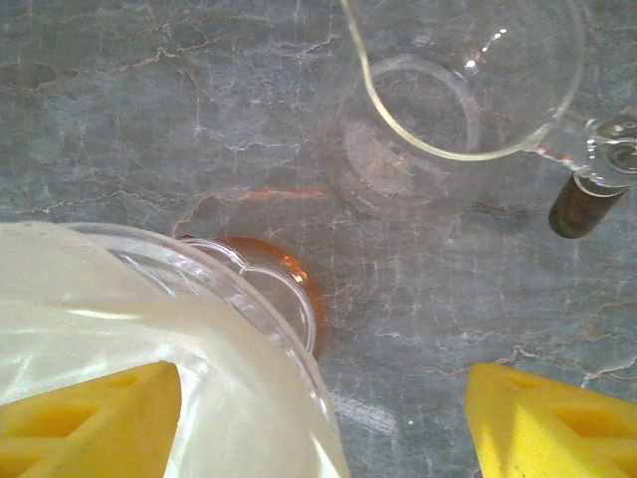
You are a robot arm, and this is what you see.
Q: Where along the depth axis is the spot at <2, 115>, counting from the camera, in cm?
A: 24.2 centimetres.
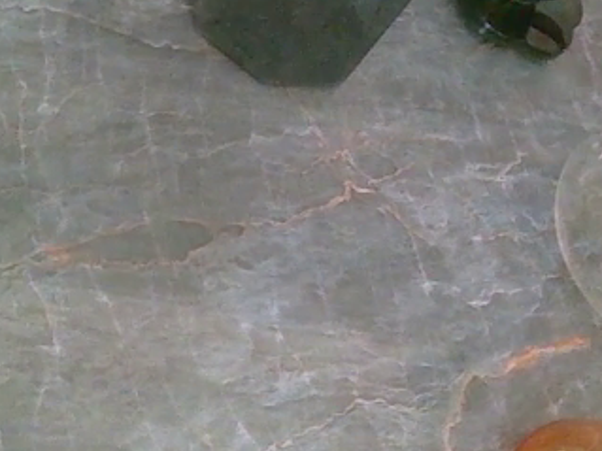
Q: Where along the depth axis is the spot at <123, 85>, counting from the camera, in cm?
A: 29.0 centimetres.
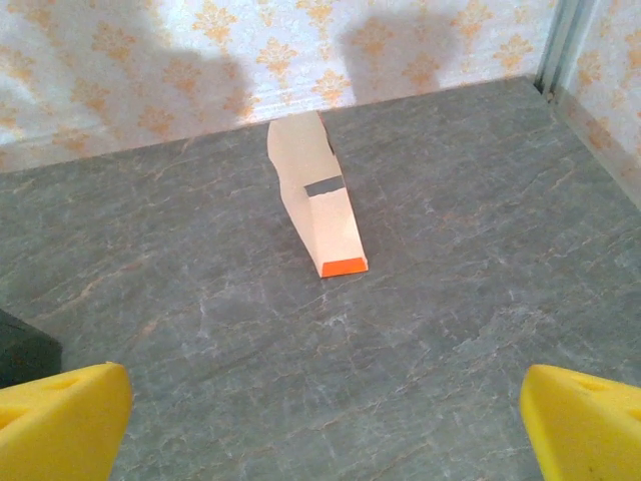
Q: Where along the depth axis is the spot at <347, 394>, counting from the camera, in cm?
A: 35.6 centimetres.
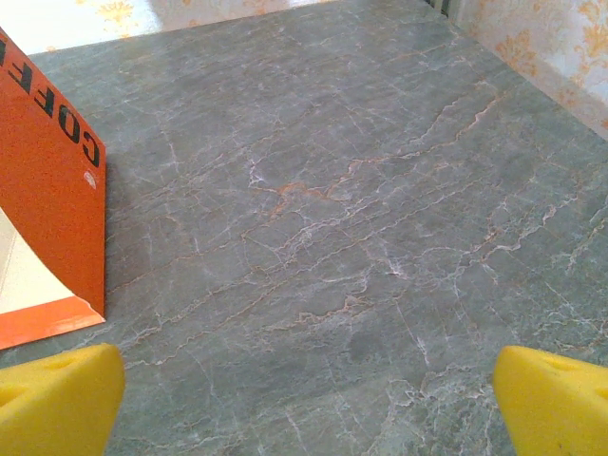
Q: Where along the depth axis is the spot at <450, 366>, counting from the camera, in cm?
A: 15.6 centimetres.
